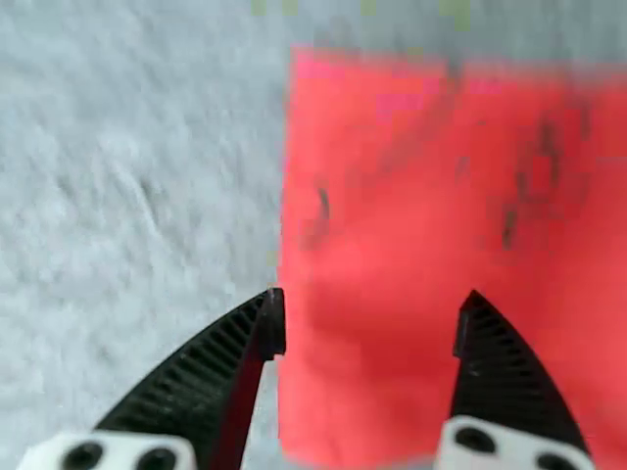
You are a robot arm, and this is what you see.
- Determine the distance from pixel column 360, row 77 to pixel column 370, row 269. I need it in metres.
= 0.062
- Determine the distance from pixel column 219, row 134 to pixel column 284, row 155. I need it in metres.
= 0.021
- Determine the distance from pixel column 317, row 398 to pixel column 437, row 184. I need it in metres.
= 0.097
